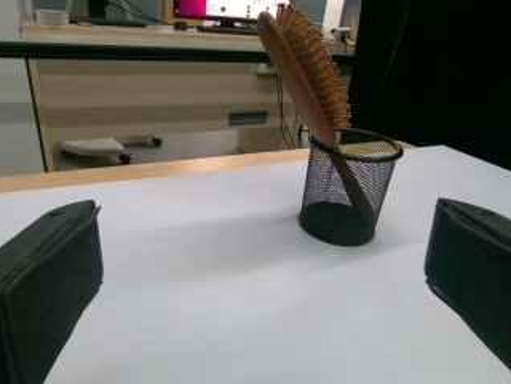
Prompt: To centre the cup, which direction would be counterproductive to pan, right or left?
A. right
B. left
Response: B. left

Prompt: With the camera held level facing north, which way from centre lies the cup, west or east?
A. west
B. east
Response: B. east

